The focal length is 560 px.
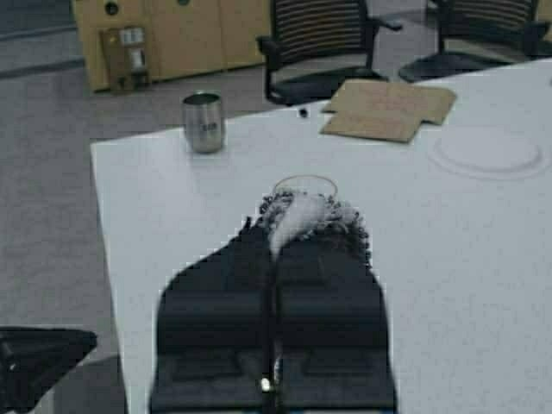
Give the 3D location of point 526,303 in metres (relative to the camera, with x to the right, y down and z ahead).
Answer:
(0.278, 0.131, 0.674)

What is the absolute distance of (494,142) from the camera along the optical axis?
1063 mm

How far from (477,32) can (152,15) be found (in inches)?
89.48

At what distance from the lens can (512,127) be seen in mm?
1129

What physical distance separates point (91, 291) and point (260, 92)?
2.09 meters

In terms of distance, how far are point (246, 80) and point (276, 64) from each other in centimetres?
190.3

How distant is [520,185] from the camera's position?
92.4cm

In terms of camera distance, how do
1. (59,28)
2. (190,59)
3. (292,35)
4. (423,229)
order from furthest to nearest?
1. (59,28)
2. (190,59)
3. (292,35)
4. (423,229)

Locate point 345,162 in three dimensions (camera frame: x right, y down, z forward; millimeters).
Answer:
(86, -60, 1021)

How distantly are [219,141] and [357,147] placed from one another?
266 mm

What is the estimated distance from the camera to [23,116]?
3.63 meters

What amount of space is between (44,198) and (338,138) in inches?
79.45

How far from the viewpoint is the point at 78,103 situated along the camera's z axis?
3.81 meters

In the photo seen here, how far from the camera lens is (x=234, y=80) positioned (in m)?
4.02

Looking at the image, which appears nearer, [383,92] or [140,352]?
[140,352]

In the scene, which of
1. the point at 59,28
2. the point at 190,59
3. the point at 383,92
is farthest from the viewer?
the point at 59,28

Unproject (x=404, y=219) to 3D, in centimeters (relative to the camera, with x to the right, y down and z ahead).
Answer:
(16.3, 3.7, 84.8)

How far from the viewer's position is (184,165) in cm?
104.3

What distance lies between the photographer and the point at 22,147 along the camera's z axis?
10.490 ft

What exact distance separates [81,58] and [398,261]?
447.9 cm

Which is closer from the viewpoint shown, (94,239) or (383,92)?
(383,92)

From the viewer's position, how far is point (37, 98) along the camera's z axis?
12.889 ft

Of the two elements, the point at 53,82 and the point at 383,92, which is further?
the point at 53,82
